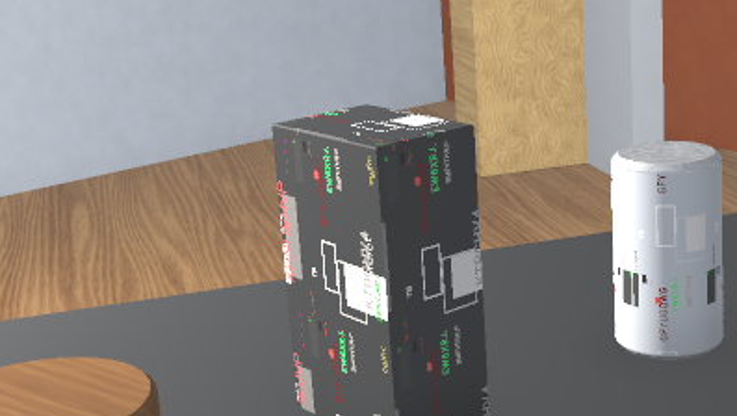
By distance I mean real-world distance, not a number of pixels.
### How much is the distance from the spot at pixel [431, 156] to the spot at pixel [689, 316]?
They're about 21.0 cm apart.

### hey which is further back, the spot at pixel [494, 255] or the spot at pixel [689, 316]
The spot at pixel [494, 255] sits farther back.

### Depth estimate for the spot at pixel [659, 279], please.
76.1 cm, roughly.

